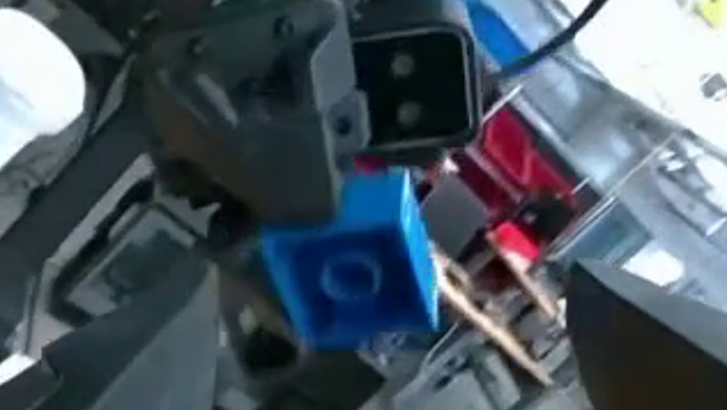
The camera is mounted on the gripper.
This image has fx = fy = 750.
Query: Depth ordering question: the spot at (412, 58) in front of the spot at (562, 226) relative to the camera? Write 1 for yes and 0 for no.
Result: 1
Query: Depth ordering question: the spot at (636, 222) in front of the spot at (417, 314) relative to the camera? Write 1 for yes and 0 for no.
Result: 0
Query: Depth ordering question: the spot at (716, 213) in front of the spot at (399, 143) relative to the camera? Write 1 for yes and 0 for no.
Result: 0
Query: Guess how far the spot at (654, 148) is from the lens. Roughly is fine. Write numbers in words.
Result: four hundred ten centimetres
